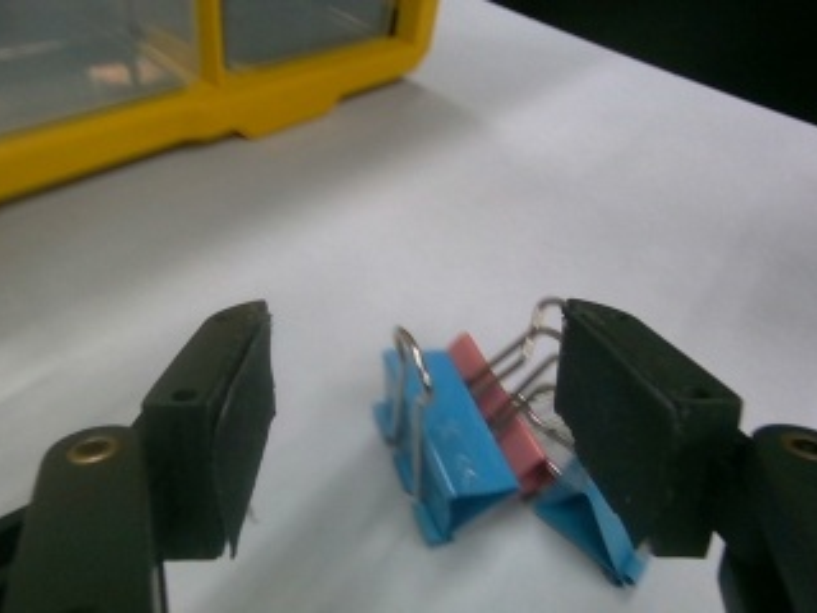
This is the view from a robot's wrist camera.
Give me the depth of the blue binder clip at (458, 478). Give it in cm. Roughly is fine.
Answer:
12 centimeters
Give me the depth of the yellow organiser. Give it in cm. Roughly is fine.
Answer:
19 centimeters
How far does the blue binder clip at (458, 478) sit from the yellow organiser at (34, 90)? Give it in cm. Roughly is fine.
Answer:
19 centimeters
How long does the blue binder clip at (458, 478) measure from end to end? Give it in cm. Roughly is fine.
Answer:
5 centimeters
